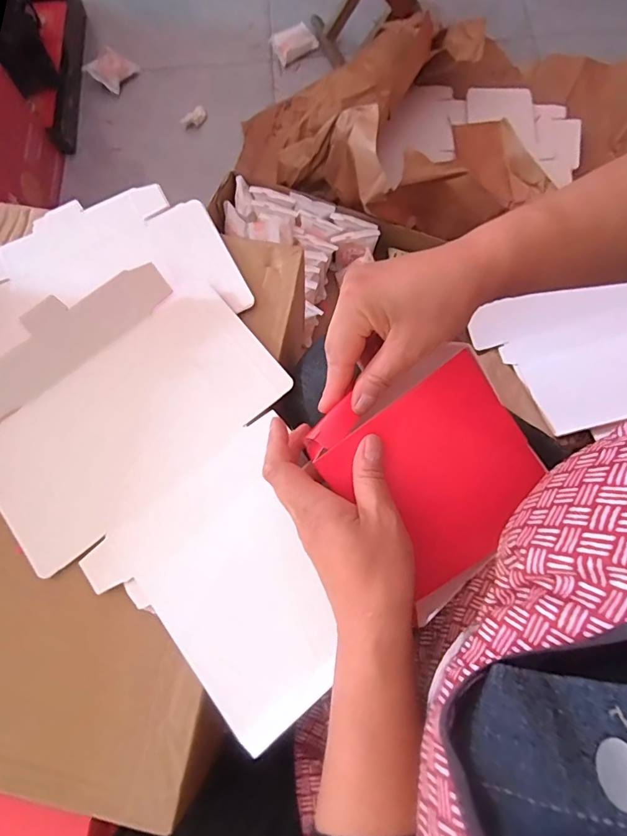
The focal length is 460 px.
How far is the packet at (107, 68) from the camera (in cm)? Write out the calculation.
Opposite edges: (83, 65), (119, 93)
Real size ≈ 10.2 cm
Size in the image = √((119 − 83)² + (93 − 65)²) = 46 px
Depth = focal length × real size ÷ size in the image = 460 × 10.2 ÷ 46 = 102.0 cm
